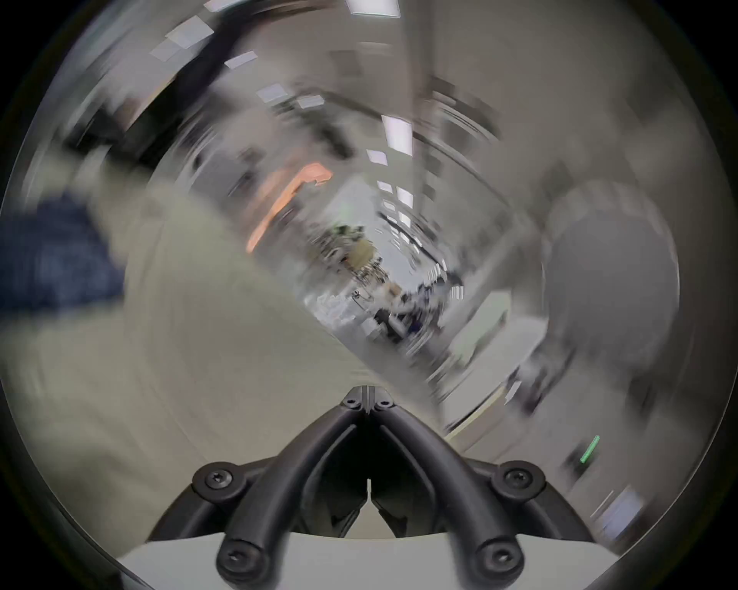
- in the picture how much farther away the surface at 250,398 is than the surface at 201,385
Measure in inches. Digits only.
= 3.4
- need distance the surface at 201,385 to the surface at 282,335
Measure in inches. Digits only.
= 15.0
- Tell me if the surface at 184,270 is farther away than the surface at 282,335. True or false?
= False
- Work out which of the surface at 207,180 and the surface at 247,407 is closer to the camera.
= surface at 247,407
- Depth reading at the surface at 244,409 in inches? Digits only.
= 13.2
